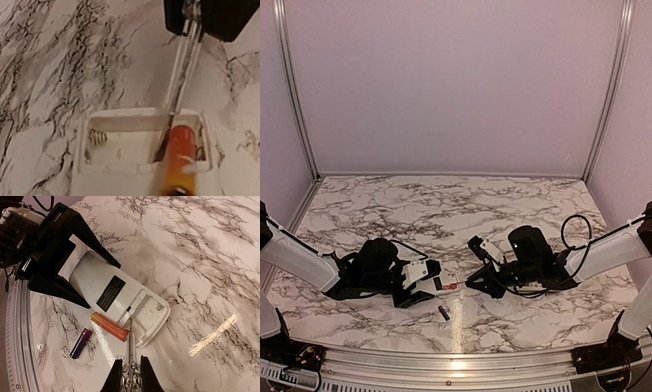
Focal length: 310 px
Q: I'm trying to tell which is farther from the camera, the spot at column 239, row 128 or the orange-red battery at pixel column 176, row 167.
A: the spot at column 239, row 128
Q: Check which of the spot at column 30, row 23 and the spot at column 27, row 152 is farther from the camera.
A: the spot at column 30, row 23
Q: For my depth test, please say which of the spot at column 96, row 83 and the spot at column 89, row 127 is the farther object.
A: the spot at column 96, row 83
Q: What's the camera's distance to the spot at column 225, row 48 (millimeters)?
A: 170 mm
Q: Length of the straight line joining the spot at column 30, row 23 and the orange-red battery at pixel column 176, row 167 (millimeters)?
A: 186 mm
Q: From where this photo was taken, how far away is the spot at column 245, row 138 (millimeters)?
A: 135 mm
